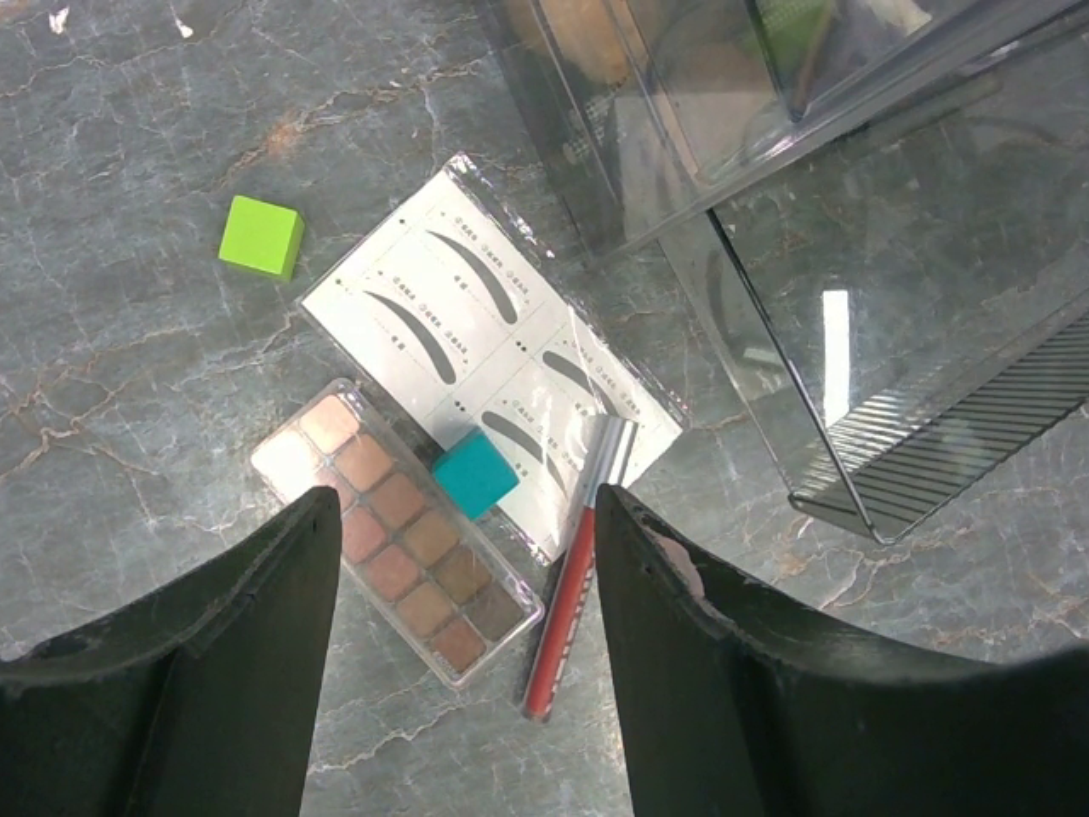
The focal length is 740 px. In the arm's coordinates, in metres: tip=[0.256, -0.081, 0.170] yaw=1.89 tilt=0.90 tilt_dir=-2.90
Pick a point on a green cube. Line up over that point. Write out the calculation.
Green cube: at (264, 225)
Where the gripper would land: (429, 464)
Offset right in the image: about -0.063 m
Offset up in the image: about 0.090 m
Image right, in the arm's axes = (cos(yaw), sin(yaw)) = (cos(1.89), sin(1.89)) = (-0.314, 0.949)
Image up, in the arm's axes = (-sin(yaw), cos(yaw)) = (-0.949, -0.314)
Move = offset right * image right + offset up * image up = -0.063 * (-0.314, 0.949) + 0.090 * (-0.949, -0.314) = (-0.066, -0.088) m
Goal = tip + move = (0.256, -0.081) + (-0.066, -0.088) = (0.190, -0.169) m
Length of the move = sqrt((-0.066)^2 + (-0.088)^2) = 0.110 m
Lined up before moving (within 0.02 m)? 0.110 >= 0.02, so no
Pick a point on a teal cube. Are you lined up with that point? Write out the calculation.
Teal cube: at (475, 475)
Where the gripper would land: (429, 464)
Offset right in the image: about 0.016 m
Offset up in the image: about -0.004 m
Image right, in the arm's axes = (cos(yaw), sin(yaw)) = (cos(1.89), sin(1.89)) = (-0.314, 0.949)
Image up, in the arm's axes = (-sin(yaw), cos(yaw)) = (-0.949, -0.314)
Move = offset right * image right + offset up * image up = 0.016 * (-0.314, 0.949) + (-0.004) * (-0.949, -0.314) = (-0.001, 0.016) m
Goal = tip + move = (0.256, -0.081) + (-0.001, 0.016) = (0.255, -0.065) m
Length of the move = sqrt((-0.001)^2 + 0.016^2) = 0.016 m
Lined up (within 0.02 m)? 0.016 < 0.02, so yes
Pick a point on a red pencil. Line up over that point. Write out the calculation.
Red pencil: at (615, 429)
Where the gripper would land: (429, 464)
Offset right in the image: about 0.079 m
Offset up in the image: about 0.013 m
Image right, in the arm's axes = (cos(yaw), sin(yaw)) = (cos(1.89), sin(1.89)) = (-0.314, 0.949)
Image up, in the arm's axes = (-sin(yaw), cos(yaw)) = (-0.949, -0.314)
Move = offset right * image right + offset up * image up = 0.079 * (-0.314, 0.949) + 0.013 * (-0.949, -0.314) = (-0.037, 0.071) m
Goal = tip + move = (0.256, -0.081) + (-0.037, 0.071) = (0.219, -0.010) m
Length of the move = sqrt((-0.037)^2 + 0.071^2) = 0.080 m
Lined up before moving (within 0.02 m)? 0.080 >= 0.02, so no
